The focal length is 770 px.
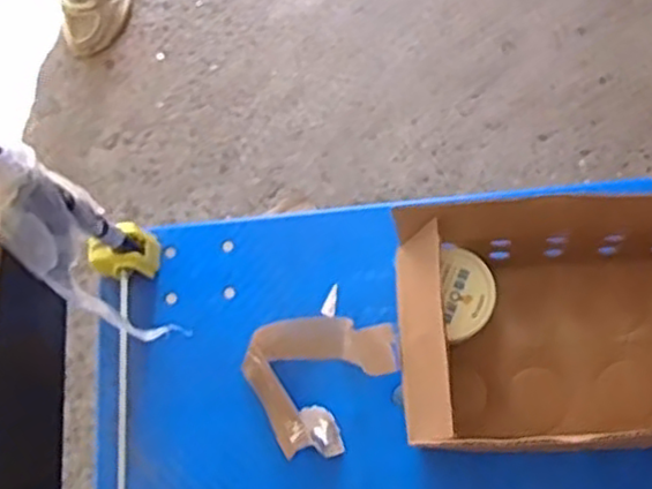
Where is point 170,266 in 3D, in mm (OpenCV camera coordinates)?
(-219, 33, 1158)

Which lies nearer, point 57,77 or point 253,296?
point 253,296

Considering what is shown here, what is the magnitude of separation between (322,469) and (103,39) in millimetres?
905

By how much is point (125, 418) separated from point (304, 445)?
250 millimetres

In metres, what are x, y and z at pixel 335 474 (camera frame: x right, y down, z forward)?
(0.014, 0.309, 1.040)

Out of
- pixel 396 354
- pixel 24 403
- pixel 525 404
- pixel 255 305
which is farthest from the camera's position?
pixel 255 305

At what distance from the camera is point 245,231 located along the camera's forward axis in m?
1.152

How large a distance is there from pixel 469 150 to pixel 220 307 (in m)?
0.518

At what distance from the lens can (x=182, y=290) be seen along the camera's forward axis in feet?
3.767

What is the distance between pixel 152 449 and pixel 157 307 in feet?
0.638

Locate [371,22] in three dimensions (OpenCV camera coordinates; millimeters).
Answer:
(85, -409, 1427)

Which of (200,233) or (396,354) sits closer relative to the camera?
(396,354)

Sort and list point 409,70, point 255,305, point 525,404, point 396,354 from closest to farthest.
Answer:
point 396,354
point 525,404
point 255,305
point 409,70

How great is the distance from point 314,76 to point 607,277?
0.675 metres

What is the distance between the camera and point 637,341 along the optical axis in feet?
3.267

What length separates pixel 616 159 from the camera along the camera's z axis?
50.83 inches

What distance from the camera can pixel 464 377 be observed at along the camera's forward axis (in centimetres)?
103.8

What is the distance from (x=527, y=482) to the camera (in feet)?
3.218

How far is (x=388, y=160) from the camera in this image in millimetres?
1346

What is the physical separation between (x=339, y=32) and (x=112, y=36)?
0.416m

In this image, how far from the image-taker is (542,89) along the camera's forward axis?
1340 mm

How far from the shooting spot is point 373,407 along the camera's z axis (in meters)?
1.042

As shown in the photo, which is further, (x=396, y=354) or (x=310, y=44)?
(x=310, y=44)
